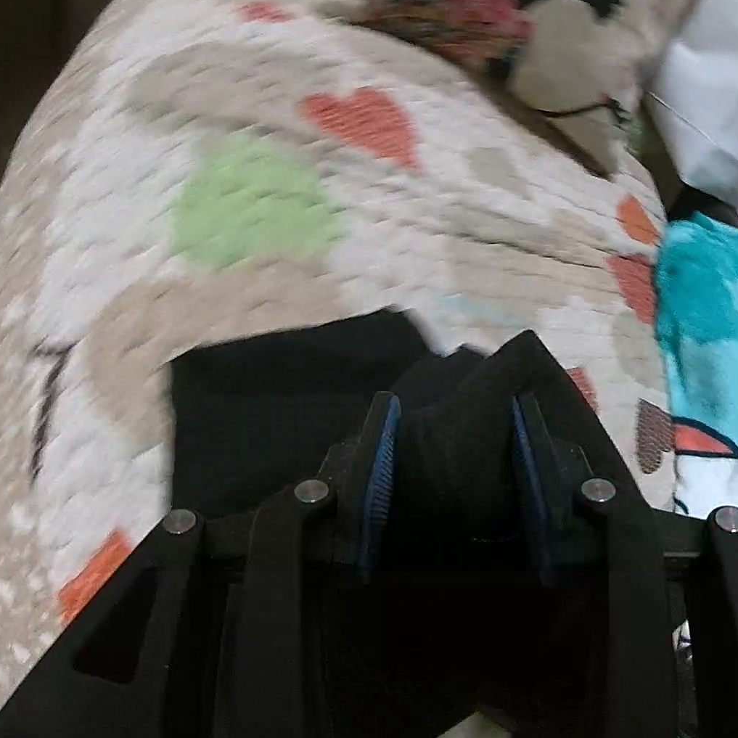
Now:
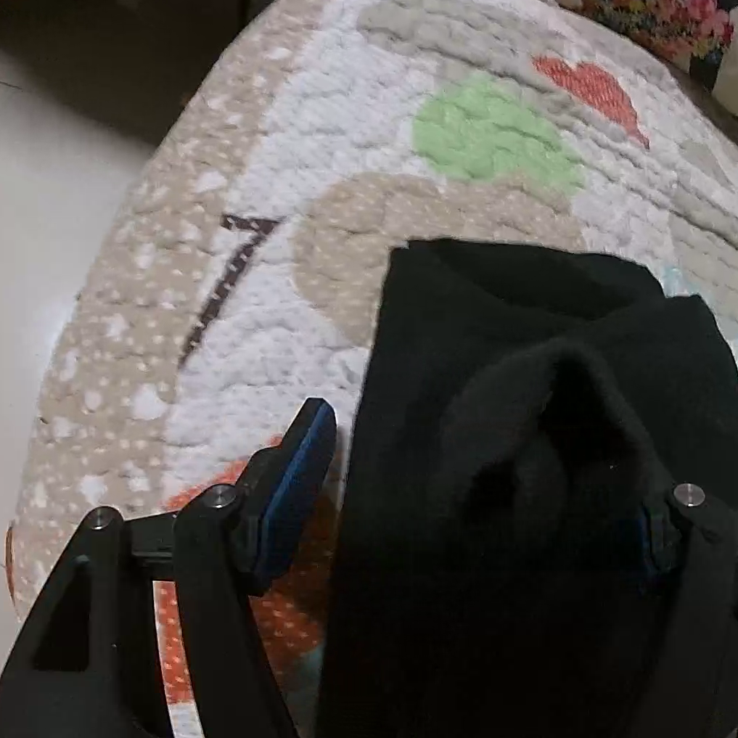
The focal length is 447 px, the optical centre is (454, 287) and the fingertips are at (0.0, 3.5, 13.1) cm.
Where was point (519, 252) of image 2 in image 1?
[264, 344]
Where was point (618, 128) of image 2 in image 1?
[389, 162]
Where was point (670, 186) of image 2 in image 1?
[448, 209]
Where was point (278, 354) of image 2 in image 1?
[97, 465]
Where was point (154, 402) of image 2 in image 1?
[25, 517]
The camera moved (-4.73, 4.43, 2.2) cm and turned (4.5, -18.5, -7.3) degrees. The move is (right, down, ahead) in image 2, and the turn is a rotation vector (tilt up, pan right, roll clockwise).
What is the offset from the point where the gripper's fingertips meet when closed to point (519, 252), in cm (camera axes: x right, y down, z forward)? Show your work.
Same point in image 1: (264, 344)
Lens distortion: too large to triangulate
Estimated depth ≈ 17.4 cm
Right of the camera = (x - centre x) · depth / focal length = (519 - 454) · 17.4 / 447 = 2.5 cm
Down from the camera = (y - centre y) · depth / focal length = (252 - 287) · 17.4 / 447 = -1.4 cm
From the fingertips = (right, down, depth) - fingertips = (2.5, -1.4, 17.4) - (0.0, 3.5, 13.1) = (2.5, -4.9, 4.3) cm
If I closed now, would that point be between the fingertips? no
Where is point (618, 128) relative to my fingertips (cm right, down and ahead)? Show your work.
Same point in image 1: (389, 162)
Lens distortion: too large to triangulate
Estimated depth ≈ 25.8 cm
Right of the camera ≈ 10.4 cm
Down from the camera ≈ -10.1 cm
From the fingertips = (right, down, depth) - fingertips = (10.4, -10.1, 25.8) - (0.0, 3.5, 13.1) = (10.4, -13.6, 12.7) cm
If I closed now, would that point be between the fingertips? no
